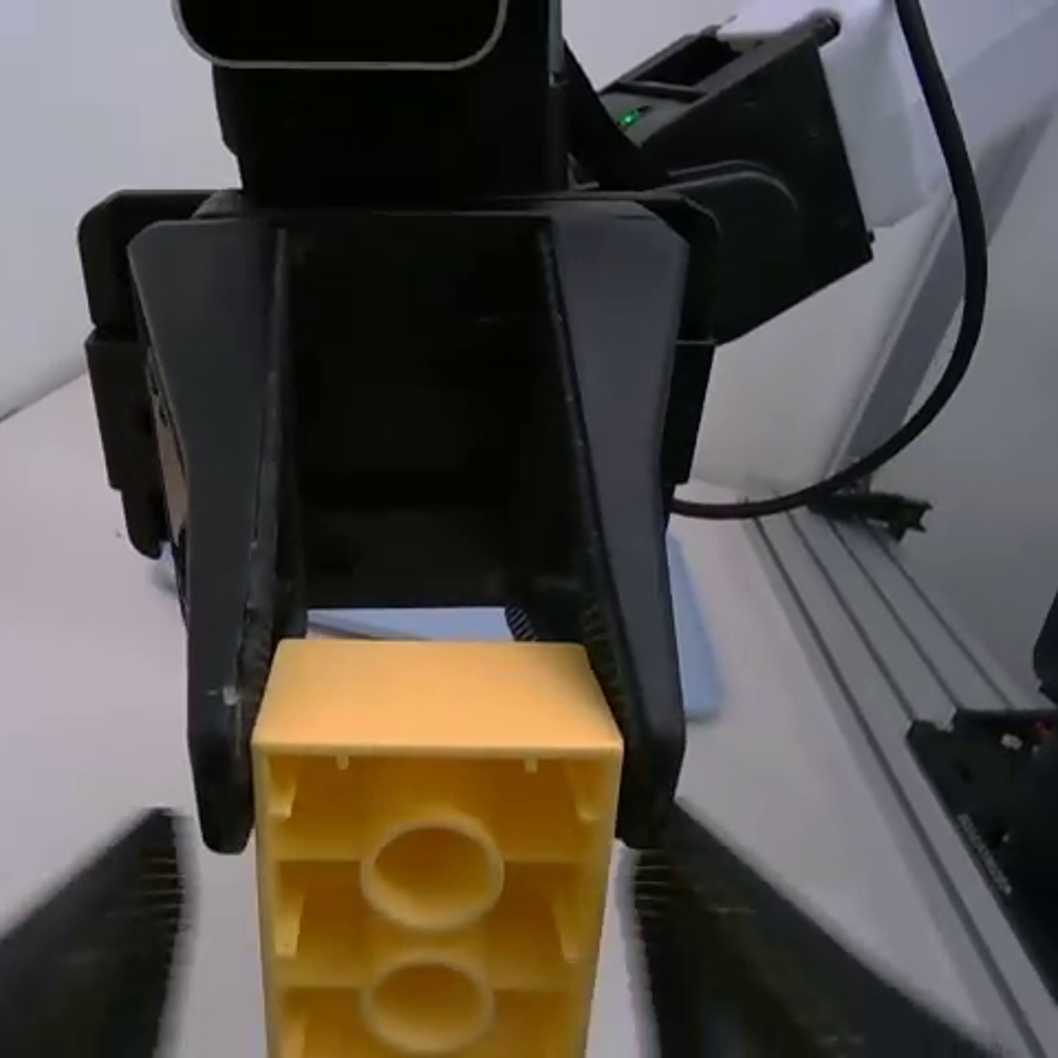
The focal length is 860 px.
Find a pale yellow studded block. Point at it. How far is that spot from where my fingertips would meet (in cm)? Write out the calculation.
Where the fingertips would meet: at (411, 849), depth ≈ 9.5 cm
Pale yellow studded block: at (439, 776), depth ≈ 7.7 cm
Forward = object depth - fingertip depth = 7.7 - 9.5 = -1.8 cm
Right of the fingertips ≈ 0.2 cm
Down from the fingertips ≈ -1.3 cm
Distance = √(forward² + right² + down²) = √((-1.8)² + 0.2² + (-1.3)²) = 2.2 cm
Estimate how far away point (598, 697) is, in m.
0.08
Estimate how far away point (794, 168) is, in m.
0.20
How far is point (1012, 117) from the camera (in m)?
0.21
